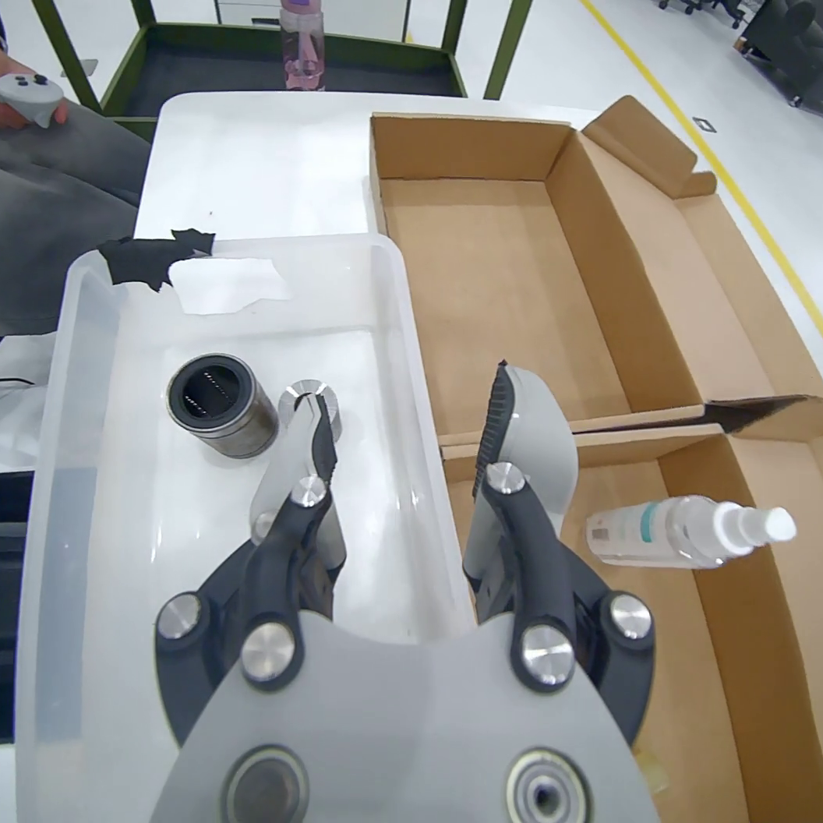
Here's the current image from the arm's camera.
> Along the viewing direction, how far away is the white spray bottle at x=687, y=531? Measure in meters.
I'd say 0.194 meters.
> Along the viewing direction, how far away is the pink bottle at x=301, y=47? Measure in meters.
I'd say 0.634 meters.
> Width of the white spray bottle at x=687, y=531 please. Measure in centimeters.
About 4.1 centimeters, judging by the image.
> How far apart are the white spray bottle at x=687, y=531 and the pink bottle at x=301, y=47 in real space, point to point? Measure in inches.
approx 35.5 inches
